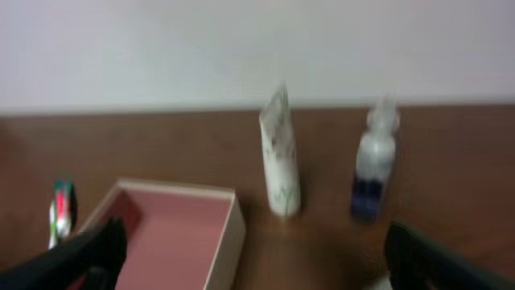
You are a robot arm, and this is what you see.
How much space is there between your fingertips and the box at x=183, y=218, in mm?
357
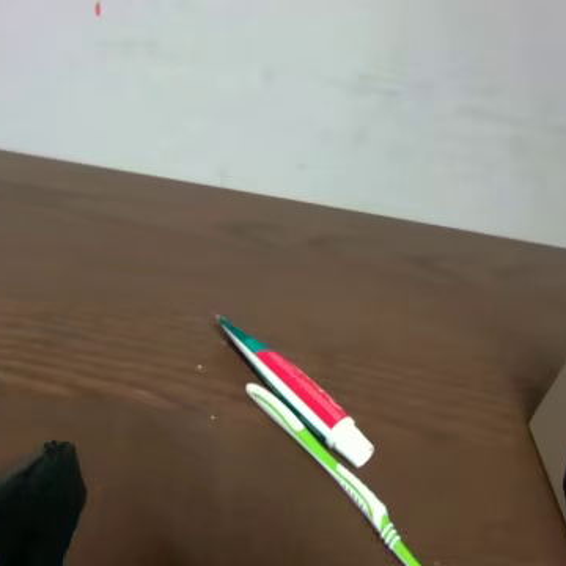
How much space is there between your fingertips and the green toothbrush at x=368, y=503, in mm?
202
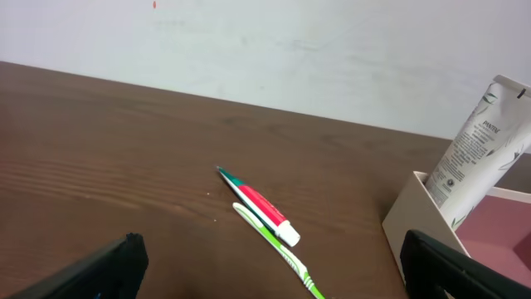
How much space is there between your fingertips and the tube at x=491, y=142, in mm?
261
